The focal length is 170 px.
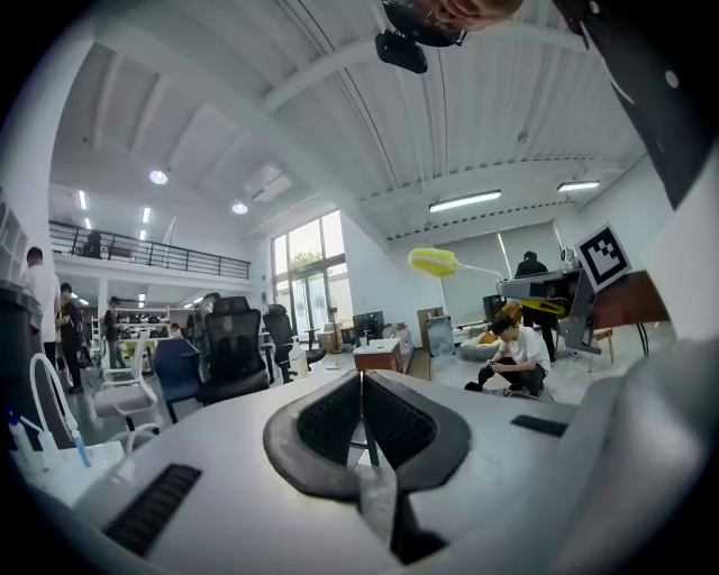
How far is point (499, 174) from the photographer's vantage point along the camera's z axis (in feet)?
5.909

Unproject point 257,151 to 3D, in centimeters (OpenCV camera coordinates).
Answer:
(-275.6, -358.3, 331.4)

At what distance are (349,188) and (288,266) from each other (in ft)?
15.080

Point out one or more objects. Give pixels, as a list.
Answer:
- yellow sponge-headed brush [433,264]

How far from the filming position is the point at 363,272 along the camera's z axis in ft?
15.025

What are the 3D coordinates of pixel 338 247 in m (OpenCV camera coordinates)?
(-0.751, -1.236, 5.206)

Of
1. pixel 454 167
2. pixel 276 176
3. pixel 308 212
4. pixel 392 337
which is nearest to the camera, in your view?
pixel 454 167

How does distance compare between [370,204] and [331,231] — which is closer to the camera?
[370,204]

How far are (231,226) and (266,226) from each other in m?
1.544

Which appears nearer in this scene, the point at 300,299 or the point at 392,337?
the point at 392,337

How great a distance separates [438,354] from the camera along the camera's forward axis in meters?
3.246

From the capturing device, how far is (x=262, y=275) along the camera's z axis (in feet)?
19.742

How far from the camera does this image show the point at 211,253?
15.884 feet

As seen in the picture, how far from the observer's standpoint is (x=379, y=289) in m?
4.380

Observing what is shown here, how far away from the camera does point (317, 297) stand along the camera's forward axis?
5.395 m

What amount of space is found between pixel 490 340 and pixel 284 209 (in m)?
6.723

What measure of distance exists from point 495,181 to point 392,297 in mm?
3271

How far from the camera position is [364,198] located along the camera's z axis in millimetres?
2491
